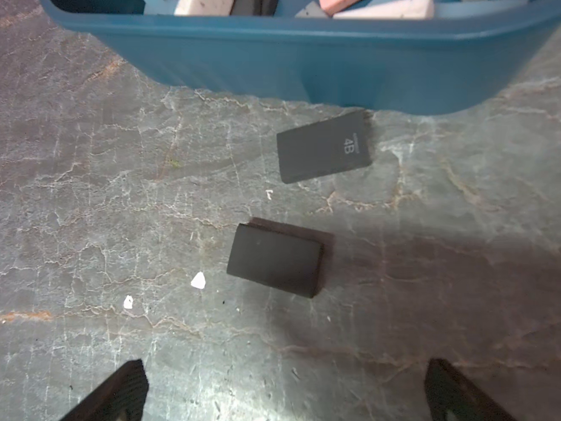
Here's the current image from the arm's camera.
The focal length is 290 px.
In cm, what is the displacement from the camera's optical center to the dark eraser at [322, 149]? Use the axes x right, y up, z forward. [1.9, 3.1, 14.1]
